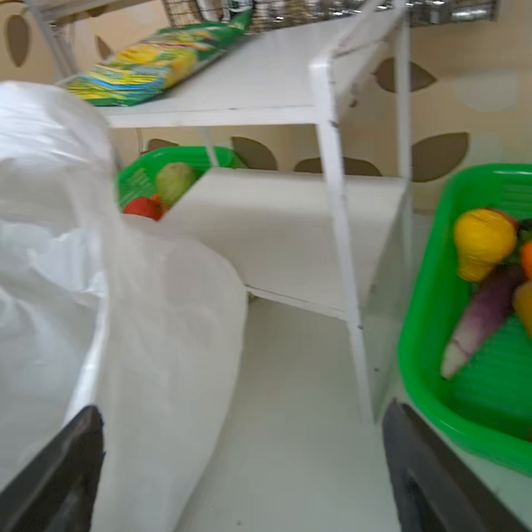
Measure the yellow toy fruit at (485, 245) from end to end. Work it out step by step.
True span ≈ 7.8 cm
Opposite edges: (485, 209), (485, 277)
Span in pixels = 277 − 209 = 68 px
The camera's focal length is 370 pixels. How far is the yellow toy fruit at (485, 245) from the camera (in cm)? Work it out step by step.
Distance = focal length × true span ÷ span in pixels = 370 × 7.8 ÷ 68 = 42.4 cm
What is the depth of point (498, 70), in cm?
49.1
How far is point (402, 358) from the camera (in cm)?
34.1
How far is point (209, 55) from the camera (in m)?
0.345
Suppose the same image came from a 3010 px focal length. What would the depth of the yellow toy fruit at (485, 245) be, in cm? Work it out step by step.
Distance = focal length × true span ÷ span in pixels = 3010 × 7.8 ÷ 68 = 345.3 cm
